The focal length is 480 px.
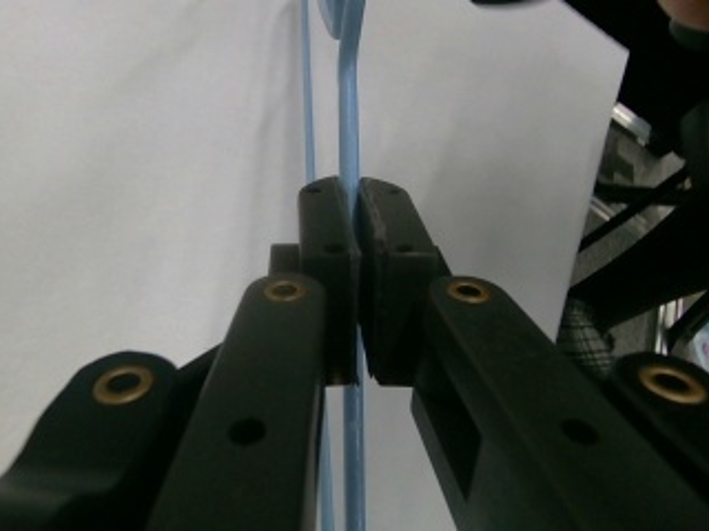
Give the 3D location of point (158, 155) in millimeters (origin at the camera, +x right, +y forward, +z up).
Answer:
(-93, 221, 52)

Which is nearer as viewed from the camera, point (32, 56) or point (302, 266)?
point (302, 266)

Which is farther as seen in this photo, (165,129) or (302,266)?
(165,129)

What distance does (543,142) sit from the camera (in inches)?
13.79

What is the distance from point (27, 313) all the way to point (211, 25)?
0.183m

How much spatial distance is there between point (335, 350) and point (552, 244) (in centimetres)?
25.9

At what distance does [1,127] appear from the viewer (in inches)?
7.65

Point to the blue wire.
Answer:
(348, 167)

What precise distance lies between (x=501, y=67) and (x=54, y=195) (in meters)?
0.313

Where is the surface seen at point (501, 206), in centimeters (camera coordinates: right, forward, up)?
(9.2, 30.9, 3.7)

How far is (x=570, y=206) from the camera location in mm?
337

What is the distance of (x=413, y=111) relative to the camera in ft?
1.003

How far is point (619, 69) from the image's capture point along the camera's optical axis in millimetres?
431

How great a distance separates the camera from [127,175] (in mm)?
211

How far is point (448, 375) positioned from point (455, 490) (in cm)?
1.7

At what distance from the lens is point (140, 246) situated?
0.202 metres

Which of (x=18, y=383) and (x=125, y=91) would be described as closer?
(x=18, y=383)

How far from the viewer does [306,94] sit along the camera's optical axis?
0.898ft
